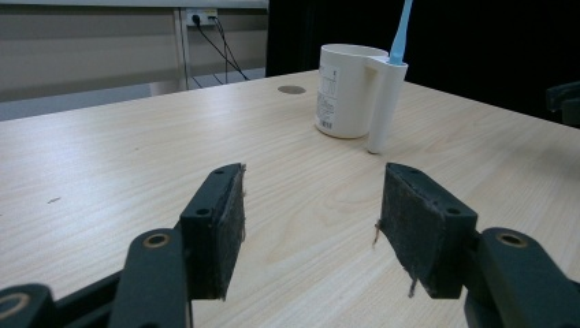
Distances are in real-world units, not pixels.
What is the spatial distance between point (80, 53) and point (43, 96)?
0.812 ft

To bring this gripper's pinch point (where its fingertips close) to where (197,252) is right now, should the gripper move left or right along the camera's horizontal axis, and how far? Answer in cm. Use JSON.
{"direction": "left", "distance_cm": 3.2}

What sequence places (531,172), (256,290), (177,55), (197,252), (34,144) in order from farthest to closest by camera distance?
(177,55) → (531,172) → (34,144) → (256,290) → (197,252)

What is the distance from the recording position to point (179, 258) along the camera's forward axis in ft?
0.201

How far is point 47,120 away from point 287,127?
0.286 m

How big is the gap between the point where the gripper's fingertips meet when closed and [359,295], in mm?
99

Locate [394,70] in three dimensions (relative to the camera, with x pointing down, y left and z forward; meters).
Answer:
(-0.089, -0.099, 0.280)

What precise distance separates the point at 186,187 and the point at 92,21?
145.3cm

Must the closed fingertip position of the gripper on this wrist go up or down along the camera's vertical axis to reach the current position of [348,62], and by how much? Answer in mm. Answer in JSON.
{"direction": "up", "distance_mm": 114}

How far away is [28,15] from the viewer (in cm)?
116.6

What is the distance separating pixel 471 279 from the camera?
6.7 centimetres

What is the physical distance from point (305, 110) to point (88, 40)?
135.8 centimetres

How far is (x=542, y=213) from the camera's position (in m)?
0.258

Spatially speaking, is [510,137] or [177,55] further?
[177,55]

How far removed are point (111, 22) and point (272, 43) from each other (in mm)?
735

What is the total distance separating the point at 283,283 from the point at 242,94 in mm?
357

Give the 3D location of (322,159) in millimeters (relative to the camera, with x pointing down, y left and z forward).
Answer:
(-5, -33, 313)

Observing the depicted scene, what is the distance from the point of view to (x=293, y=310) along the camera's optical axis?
16.5 cm

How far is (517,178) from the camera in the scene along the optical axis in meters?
0.309

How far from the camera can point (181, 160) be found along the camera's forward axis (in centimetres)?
29.1

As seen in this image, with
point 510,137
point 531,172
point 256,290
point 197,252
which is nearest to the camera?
point 197,252

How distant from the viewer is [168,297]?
5.2 centimetres

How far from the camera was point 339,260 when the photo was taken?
198mm

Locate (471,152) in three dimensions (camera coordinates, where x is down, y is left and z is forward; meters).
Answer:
(-0.014, -0.217, 0.353)

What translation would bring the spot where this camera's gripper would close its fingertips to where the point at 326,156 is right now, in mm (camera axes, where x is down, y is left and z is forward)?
(-16, -29, 206)

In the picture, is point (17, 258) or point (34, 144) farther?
point (34, 144)

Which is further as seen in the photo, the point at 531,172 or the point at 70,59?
the point at 70,59
